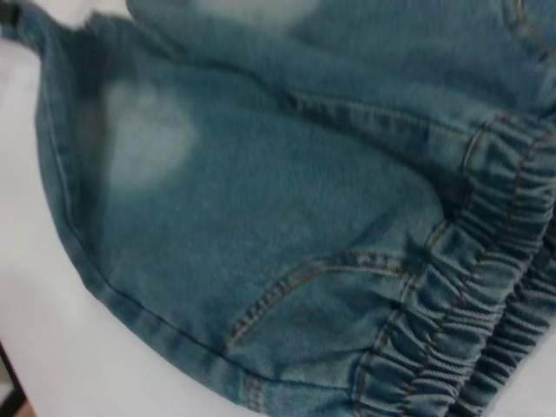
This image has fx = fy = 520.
Could you estimate how far the point at (334, 221) is from the camera?
299 mm
Could you estimate how far the point at (129, 321) is from the camera?
343 mm
Could you estimate how far the point at (282, 315) is from the camera?
293 mm
Could you estimate how far the point at (431, 220) is from the camera?
276 mm
